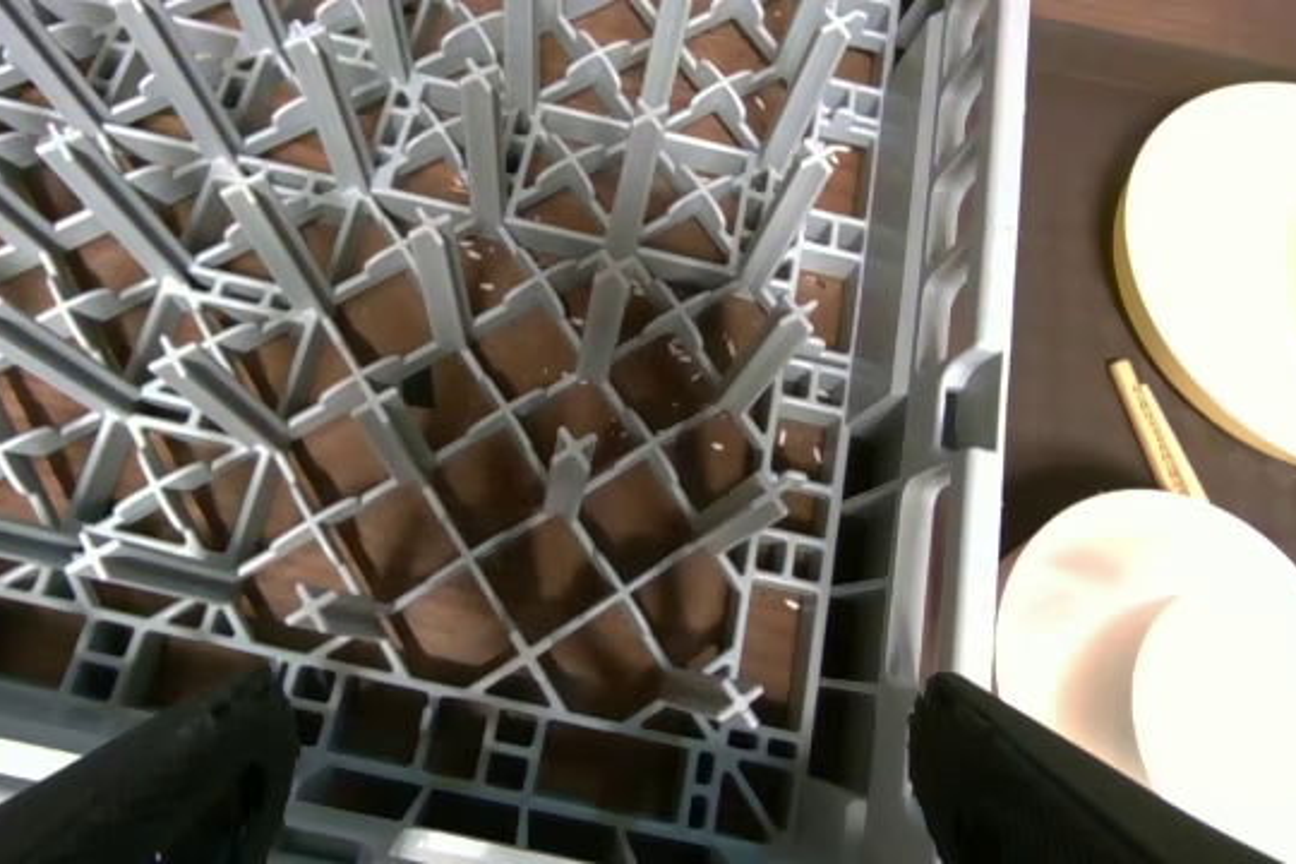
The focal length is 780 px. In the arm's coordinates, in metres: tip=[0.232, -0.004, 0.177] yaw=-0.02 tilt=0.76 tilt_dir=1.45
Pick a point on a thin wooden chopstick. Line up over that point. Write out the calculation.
Thin wooden chopstick: pixel (1162, 452)
Going straight down, the gripper lands at: (544, 687)
Error right in the picture ≈ 0.244 m
Error up in the picture ≈ 0.091 m
Picture right, in the arm's axes = (cos(yaw), sin(yaw)) = (cos(-0.02), sin(-0.02)) = (1.000, -0.020)
Picture up, in the arm's axes = (-sin(yaw), cos(yaw)) = (0.020, 1.000)
Move = error right × picture right + error up × picture up = 0.244 × (1.000, -0.020) + 0.091 × (0.020, 1.000) = (0.246, 0.086) m
New position = tip + move = (0.232, -0.004) + (0.246, 0.086) = (0.478, 0.082) m
Length of the move = √(0.246² + 0.086²) = 0.261 m
Lined up to begin with (within 0.02 m)? 0.261 ≥ 0.02, so no
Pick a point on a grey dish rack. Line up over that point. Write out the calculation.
Grey dish rack: pixel (1, 94)
Going straight down, the gripper lands at: (544, 687)
Error right in the picture ≈ -0.226 m
Error up in the picture ≈ 0.226 m
Picture right, in the arm's axes = (cos(yaw), sin(yaw)) = (cos(-0.02), sin(-0.02)) = (1.000, -0.020)
Picture up, in the arm's axes = (-sin(yaw), cos(yaw)) = (0.020, 1.000)
Move = error right × picture right + error up × picture up = -0.226 × (1.000, -0.020) + 0.226 × (0.020, 1.000) = (-0.221, 0.231) m
New position = tip + move = (0.232, -0.004) + (-0.221, 0.231) = (0.011, 0.227) m
Length of the move = √((-0.221)² + 0.231²) = 0.320 m
Lined up to begin with (within 0.02 m)? 0.320 ≥ 0.02, so no
